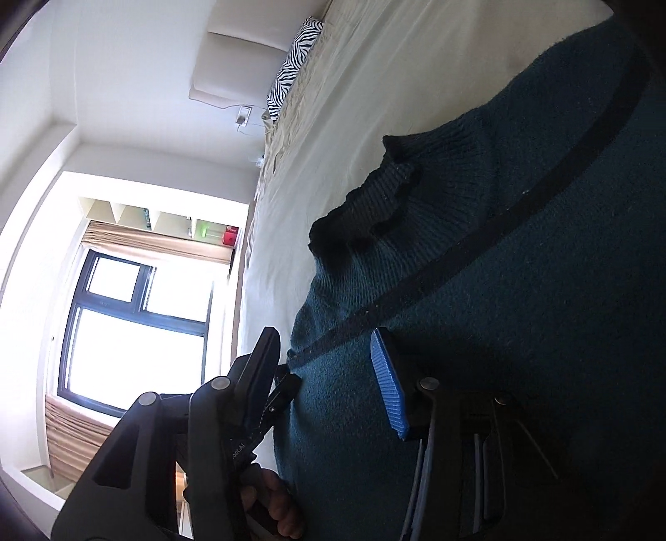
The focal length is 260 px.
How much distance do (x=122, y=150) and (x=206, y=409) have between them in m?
2.42

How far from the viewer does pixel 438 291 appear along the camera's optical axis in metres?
0.10

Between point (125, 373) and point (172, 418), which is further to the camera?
point (125, 373)

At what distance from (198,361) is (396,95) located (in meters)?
2.46

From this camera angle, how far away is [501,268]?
7.4cm

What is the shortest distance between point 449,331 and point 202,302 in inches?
100.87

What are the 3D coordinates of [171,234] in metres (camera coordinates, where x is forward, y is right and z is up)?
(2.120, -1.479, 0.304)

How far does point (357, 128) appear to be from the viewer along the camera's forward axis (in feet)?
0.63

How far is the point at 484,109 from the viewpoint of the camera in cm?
8.1

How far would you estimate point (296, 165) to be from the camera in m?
0.39

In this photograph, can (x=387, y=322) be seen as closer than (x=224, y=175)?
Yes

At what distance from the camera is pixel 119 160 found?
4.720 ft

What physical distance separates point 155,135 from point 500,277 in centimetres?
226.1

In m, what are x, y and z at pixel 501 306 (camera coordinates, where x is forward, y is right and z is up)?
(0.072, 0.059, -0.014)

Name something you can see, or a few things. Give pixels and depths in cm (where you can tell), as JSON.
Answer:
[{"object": "sweater", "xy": [520, 291], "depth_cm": 6.6}, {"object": "window", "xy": [129, 321]}]

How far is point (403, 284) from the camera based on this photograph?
0.12 metres

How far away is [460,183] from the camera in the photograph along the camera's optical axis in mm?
97

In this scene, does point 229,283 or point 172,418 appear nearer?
point 172,418
